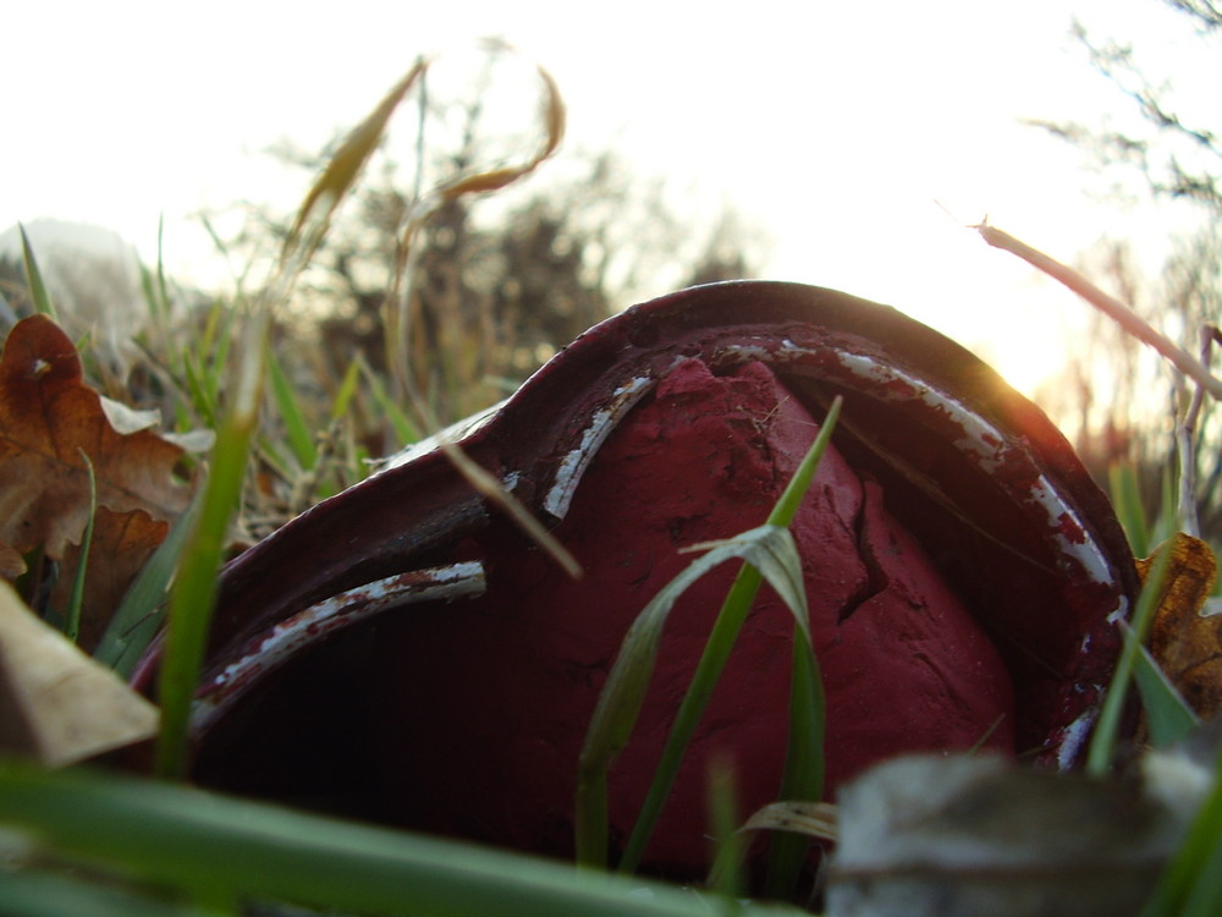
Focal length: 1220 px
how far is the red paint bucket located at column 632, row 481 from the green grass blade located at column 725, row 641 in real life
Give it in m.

0.036

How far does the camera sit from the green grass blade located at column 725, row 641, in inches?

4.2

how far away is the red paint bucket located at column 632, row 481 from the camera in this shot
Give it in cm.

13.9

